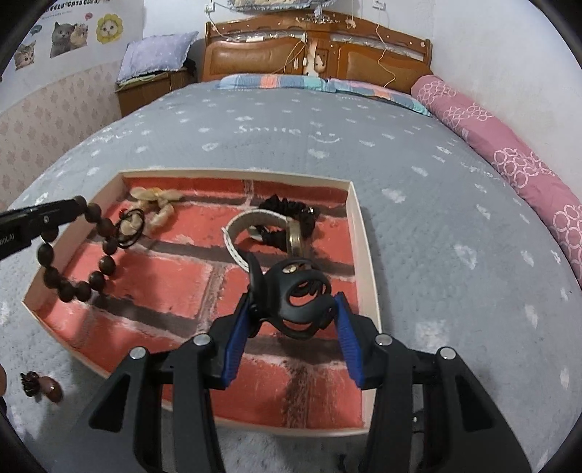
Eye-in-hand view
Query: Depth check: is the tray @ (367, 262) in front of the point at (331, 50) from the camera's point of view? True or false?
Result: true
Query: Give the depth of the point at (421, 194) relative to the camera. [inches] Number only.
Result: 12.1
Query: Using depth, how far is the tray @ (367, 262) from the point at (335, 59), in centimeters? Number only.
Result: 165.6
